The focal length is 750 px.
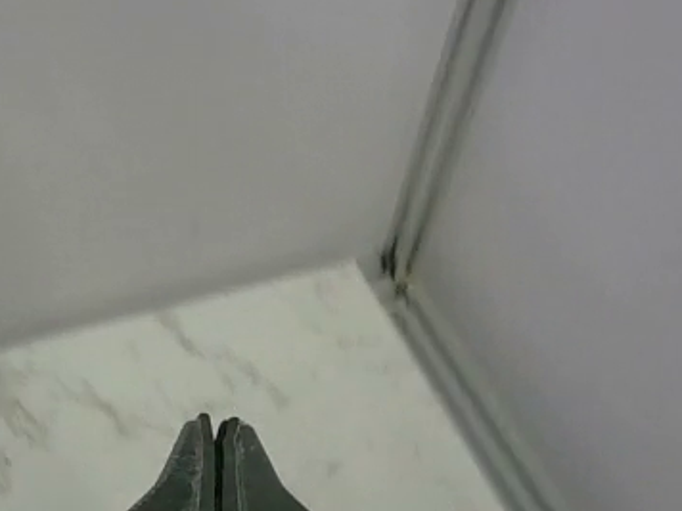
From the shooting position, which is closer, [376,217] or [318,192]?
[318,192]

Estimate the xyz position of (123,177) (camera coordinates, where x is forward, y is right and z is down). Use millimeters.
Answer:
(557, -164, -60)

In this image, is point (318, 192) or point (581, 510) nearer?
point (581, 510)

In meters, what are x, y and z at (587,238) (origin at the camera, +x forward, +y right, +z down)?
(0.561, 0.171, -0.010)

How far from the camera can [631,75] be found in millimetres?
502

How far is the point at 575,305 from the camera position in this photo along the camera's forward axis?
583 millimetres

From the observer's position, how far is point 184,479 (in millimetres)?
104

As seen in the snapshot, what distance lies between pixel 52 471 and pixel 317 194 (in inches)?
12.75

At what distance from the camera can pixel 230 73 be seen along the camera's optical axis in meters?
0.542

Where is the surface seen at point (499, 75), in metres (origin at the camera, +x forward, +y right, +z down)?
(0.609, 0.117, -0.135)

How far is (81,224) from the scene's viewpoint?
571mm

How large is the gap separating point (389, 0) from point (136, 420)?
37.2cm

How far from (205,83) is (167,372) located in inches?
9.58

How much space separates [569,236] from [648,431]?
0.148 meters

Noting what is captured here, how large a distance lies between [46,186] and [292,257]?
25.7 centimetres

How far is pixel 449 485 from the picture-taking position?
59.8 centimetres

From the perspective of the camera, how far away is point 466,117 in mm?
651

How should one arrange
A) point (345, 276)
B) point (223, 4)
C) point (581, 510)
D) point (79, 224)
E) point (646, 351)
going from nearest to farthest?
point (223, 4), point (646, 351), point (79, 224), point (581, 510), point (345, 276)

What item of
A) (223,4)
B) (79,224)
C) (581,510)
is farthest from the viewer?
(581,510)

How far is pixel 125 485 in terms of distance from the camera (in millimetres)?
548

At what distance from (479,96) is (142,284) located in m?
0.321

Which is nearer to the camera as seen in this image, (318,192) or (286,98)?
(286,98)

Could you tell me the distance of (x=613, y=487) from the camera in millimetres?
585
